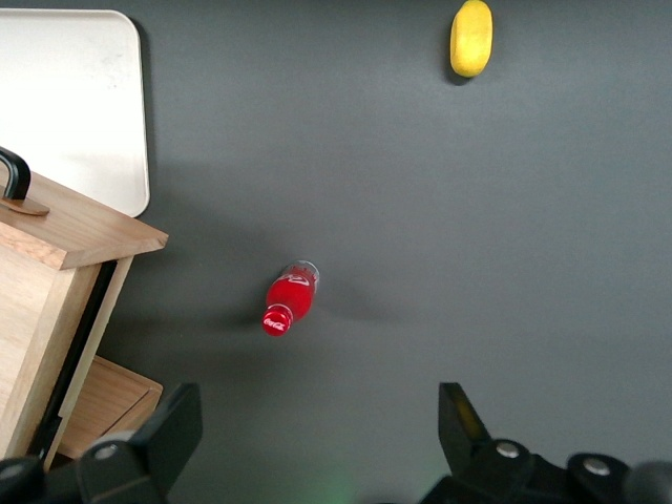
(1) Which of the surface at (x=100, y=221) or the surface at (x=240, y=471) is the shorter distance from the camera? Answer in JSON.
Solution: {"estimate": "surface at (x=100, y=221)"}
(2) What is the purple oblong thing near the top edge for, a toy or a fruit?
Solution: It's yellow, not purple; it looks like a fruit.
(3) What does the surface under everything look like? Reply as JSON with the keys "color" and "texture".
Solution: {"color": "grey", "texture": "smooth"}
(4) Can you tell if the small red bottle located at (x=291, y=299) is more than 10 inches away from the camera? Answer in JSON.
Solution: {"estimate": true}
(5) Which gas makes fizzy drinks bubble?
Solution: Carbon dioxide
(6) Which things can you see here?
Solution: There is a small Coca-Cola bottle, a yellow oblong fruit-like object, a white tray, a wooden box with a black handle, and black gripper parts.
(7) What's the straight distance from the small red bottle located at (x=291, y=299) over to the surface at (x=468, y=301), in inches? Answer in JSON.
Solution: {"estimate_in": 11}
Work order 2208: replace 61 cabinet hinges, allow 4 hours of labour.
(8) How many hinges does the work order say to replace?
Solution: 61 hinges
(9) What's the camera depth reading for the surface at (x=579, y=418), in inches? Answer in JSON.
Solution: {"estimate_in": 24}
